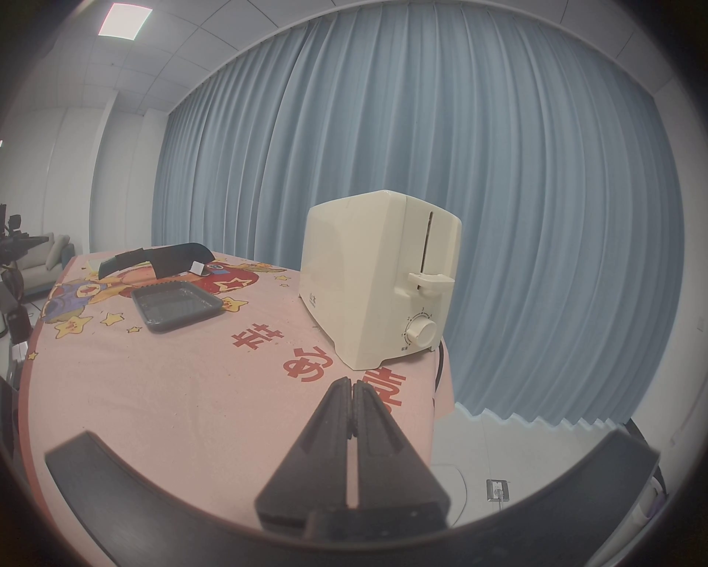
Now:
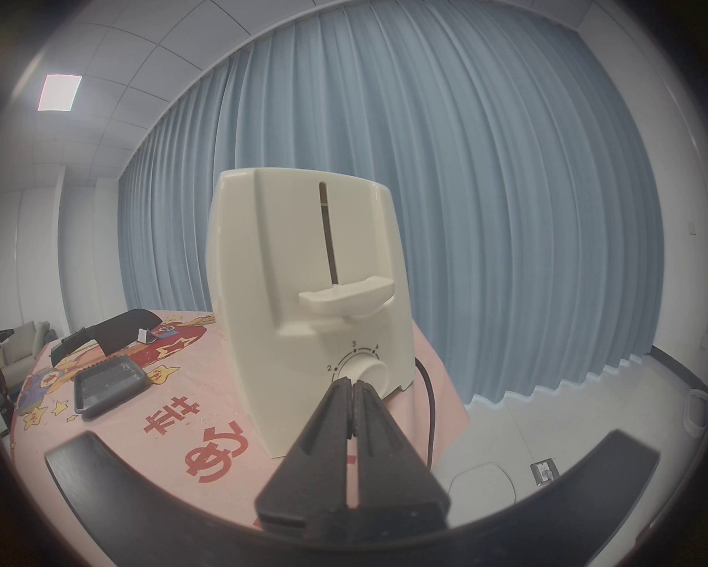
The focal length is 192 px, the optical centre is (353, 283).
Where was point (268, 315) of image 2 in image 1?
[393, 280]
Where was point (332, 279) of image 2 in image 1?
[421, 269]
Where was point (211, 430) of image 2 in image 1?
[300, 349]
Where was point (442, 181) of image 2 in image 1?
[488, 200]
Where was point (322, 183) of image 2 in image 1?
[432, 212]
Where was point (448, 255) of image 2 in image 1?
[473, 268]
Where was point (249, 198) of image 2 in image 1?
[401, 213]
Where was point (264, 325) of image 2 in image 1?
[390, 284]
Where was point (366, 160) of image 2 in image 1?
[424, 160]
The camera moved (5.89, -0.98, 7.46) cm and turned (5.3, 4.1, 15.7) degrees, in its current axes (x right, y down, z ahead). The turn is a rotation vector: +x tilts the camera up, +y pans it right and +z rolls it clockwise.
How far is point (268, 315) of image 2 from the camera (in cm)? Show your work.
In image 1: (393, 280)
Lens distortion: small
Corrected for the turn = (393, 280) rotated by (-5.3, -4.1, -15.7) degrees = (379, 289)
Disparity in x = 379 - 268 = 111 px
Pixels from centre = 379 - 353 = 26 px
Depth = (focal length * move right - pixels from centre * move ahead) / disparity = (192 * 5.89 - 26 * 7.46) / 111 = (1130.88 - 193.96) / 111 = 936.92 / 111 = 8.4 cm
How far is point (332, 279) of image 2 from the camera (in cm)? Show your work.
In image 1: (421, 269)
Lens distortion: small
Corrected for the turn = (421, 269) rotated by (-5.3, -4.1, -15.7) degrees = (402, 271)
Disparity in x = 402 - 332 = 70 px
Pixels from centre = 402 - 353 = 49 px
Depth = (focal length * move right - pixels from centre * move ahead) / disparity = (192 * 5.89 - 49 * 7.46) / 70 = (1130.88 - 365.54) / 70 = 765.34 / 70 = 10.9 cm
